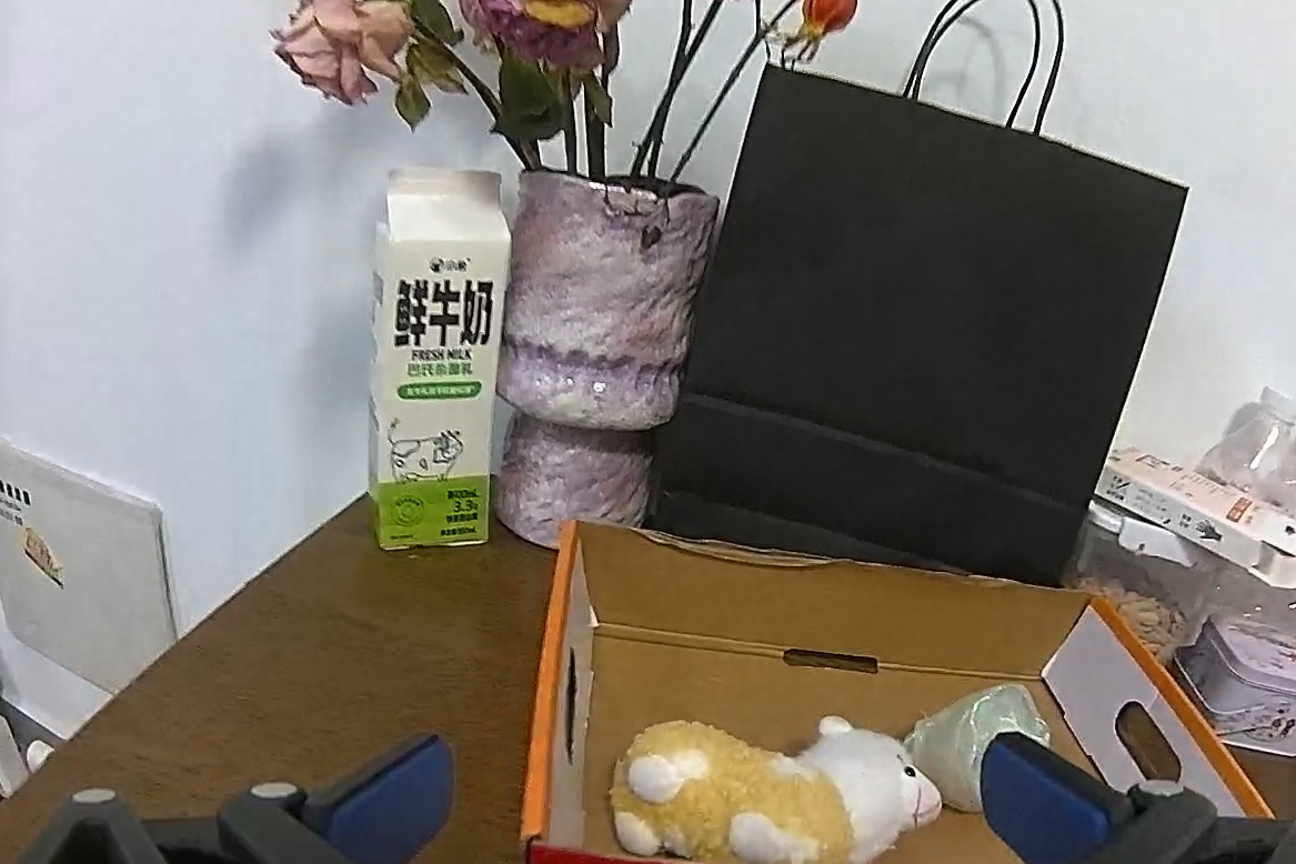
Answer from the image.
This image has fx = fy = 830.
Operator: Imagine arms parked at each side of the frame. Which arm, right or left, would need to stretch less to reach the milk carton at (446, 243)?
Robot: left
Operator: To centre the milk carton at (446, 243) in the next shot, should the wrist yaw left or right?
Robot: left
